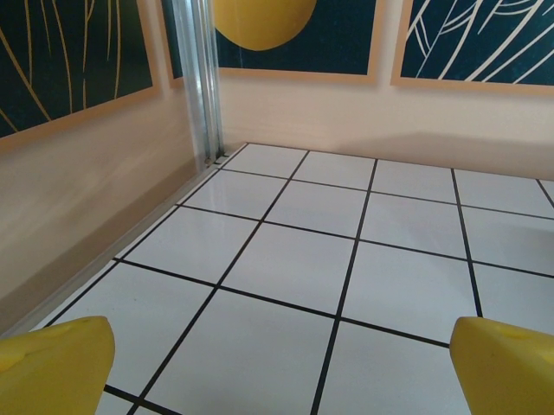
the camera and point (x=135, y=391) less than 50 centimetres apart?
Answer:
Yes
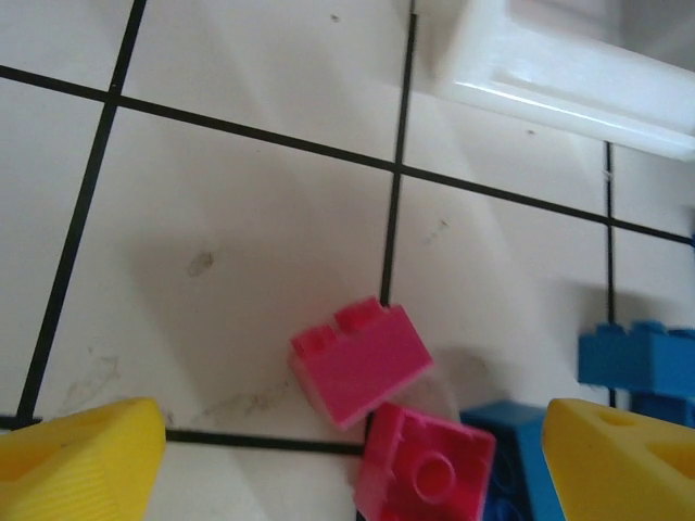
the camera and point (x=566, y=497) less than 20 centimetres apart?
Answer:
Yes
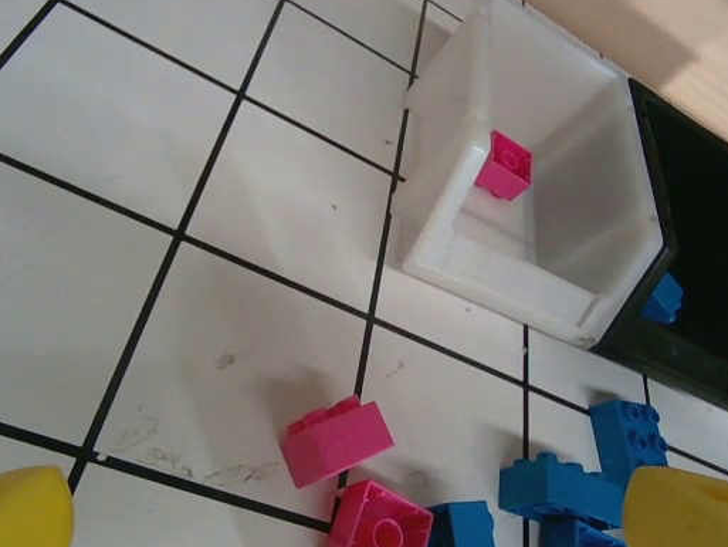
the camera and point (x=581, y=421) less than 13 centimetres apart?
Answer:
No
